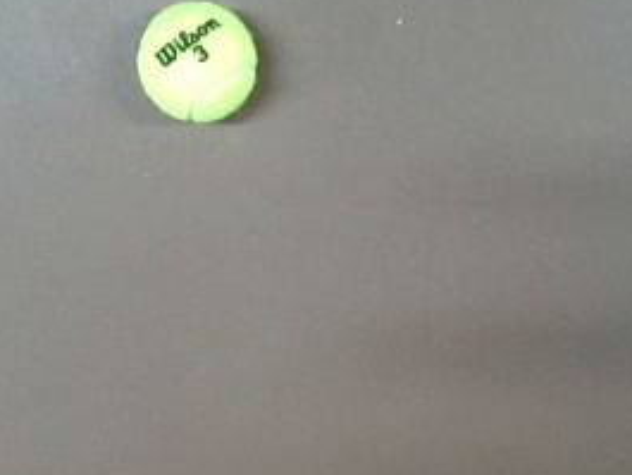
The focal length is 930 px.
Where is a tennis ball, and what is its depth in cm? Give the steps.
Location: (196, 58)
Edges: (137, 63), (256, 63)
Span in the image = 256 - 137 = 119 px
Actual span ≈ 6.7 cm
Distance from the camera = focal length × actual span / span in the image = 930 × 6.7 / 119 = 52.4 cm
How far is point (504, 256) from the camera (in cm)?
59.7
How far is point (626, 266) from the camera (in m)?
0.60
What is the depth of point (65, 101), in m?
0.58
